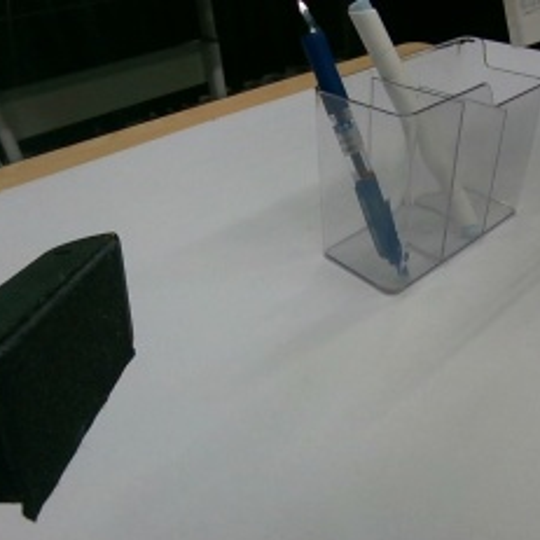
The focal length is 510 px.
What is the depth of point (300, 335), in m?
0.262
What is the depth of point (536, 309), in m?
0.267
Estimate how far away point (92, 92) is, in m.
1.697
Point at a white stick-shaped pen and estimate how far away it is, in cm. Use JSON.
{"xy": [375, 33], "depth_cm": 25.7}
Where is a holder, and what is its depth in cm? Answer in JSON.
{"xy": [447, 153], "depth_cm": 24.8}
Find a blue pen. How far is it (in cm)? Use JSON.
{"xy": [375, 204], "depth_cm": 25.7}
